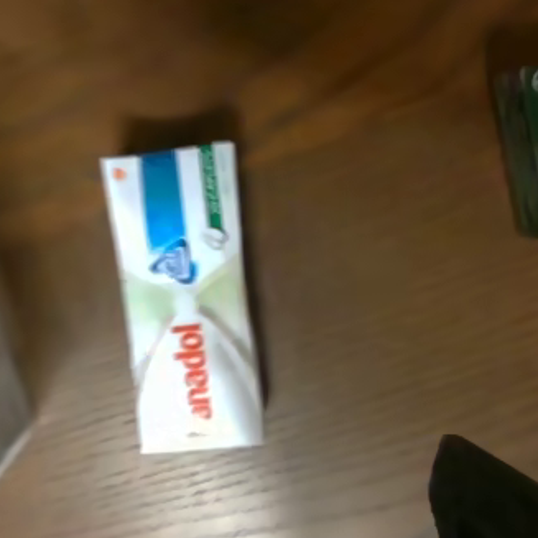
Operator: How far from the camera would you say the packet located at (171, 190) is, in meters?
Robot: 0.202
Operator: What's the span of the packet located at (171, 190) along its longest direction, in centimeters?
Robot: 11.8
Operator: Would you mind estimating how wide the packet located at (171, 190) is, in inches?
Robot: 1.8
